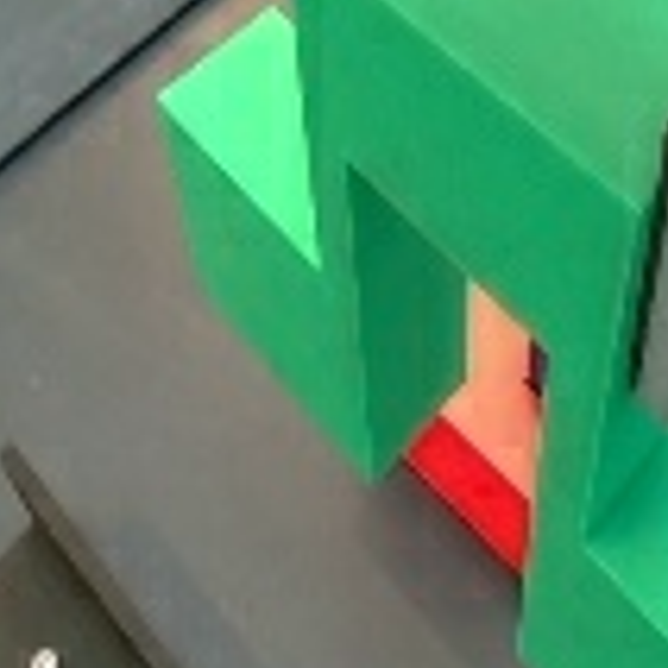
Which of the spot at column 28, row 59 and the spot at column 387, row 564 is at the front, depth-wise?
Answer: The spot at column 387, row 564 is the nearer one.
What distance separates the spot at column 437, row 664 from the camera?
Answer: I'd estimate 15.5 inches.
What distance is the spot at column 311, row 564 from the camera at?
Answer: Its depth is about 16.5 inches.
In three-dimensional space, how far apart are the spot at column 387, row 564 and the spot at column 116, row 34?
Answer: Straight line: 11.1 inches.
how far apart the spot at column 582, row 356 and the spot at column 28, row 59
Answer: Best guess: 18.4 inches.
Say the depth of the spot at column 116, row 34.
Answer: It's about 22.1 inches away.
